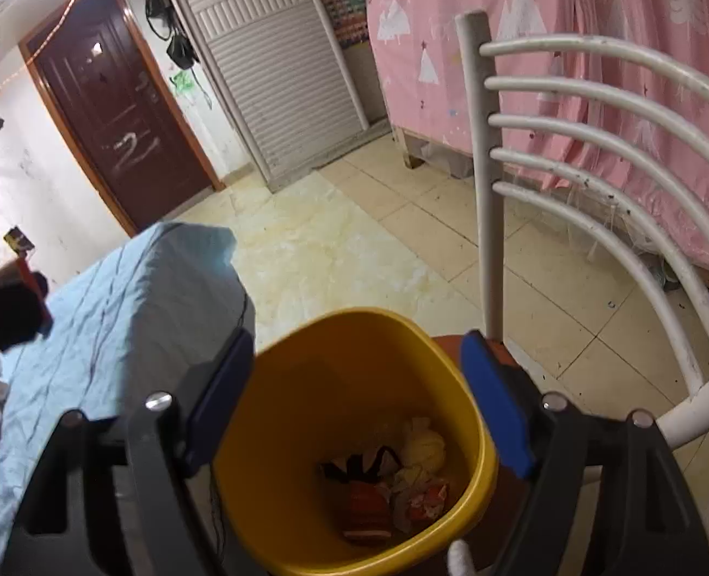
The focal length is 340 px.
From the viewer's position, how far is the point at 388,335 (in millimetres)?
308

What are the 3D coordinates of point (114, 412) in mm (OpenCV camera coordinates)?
(-155, 86, 166)

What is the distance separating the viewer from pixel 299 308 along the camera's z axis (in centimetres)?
127.0

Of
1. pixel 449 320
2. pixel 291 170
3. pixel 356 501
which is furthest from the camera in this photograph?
pixel 291 170

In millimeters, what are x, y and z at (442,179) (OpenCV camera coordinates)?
(428, -516, 1523)

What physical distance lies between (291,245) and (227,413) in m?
1.532

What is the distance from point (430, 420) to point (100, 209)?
276.4 cm

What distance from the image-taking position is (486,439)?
0.190 meters

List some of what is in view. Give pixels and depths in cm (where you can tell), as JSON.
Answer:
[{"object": "yellow bin", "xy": [296, 557]}, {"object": "white chair", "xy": [623, 164]}, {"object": "light blue cloth", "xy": [122, 322], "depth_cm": 22.5}]

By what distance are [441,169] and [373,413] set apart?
146.3 centimetres

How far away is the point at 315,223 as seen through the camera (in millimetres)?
1628

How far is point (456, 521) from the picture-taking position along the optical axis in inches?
6.36

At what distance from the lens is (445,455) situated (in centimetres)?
36.9

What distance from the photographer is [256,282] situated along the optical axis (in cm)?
147.2

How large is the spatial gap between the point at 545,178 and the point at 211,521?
3.563ft

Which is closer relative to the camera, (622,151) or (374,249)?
(622,151)

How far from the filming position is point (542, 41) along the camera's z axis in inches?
6.72

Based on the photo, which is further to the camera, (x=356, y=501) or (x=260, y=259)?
(x=260, y=259)
